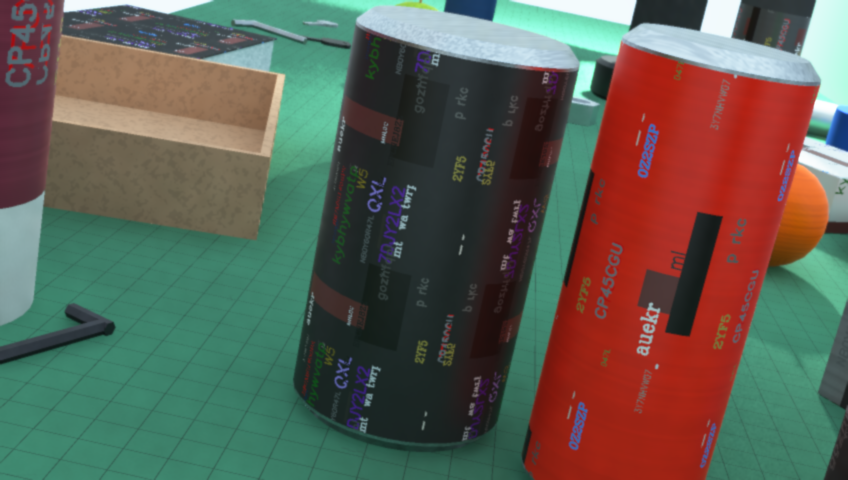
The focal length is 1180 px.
Operator: How far does the camera sit from the can seen at column 430, row 225 (cm)?
Robot: Its depth is about 32.4 centimetres.
Operator: If I'm looking through this camera, how far away is the spot at column 85, row 109 (cm)?
Robot: 66.4 centimetres.
Operator: How long would a straight line from the hex key seen at column 269, row 30 to the can seen at column 430, row 225 be (cm)?
Robot: Somewhere around 81.1 centimetres.
Operator: Could you estimate how far the spot at column 581, row 467 is from the camera (cm)?
Robot: The depth is 32.4 centimetres.
Operator: Work out how far the hex key seen at column 269, row 30 is from the camera's viewpoint. Answer in cm.
Robot: It's roughly 109.9 centimetres from the lens.
Operator: Which is at a greater distance from the camera, the spot at column 283, row 115 or the spot at column 230, row 144?
Robot: The more distant is the spot at column 283, row 115.
Operator: What's the depth to the spot at column 760, row 155 (cm)?
Robot: Its depth is about 29.6 centimetres.
Operator: Is the spot at column 778, row 46 set back farther from the camera than the spot at column 419, row 442?
Robot: Yes
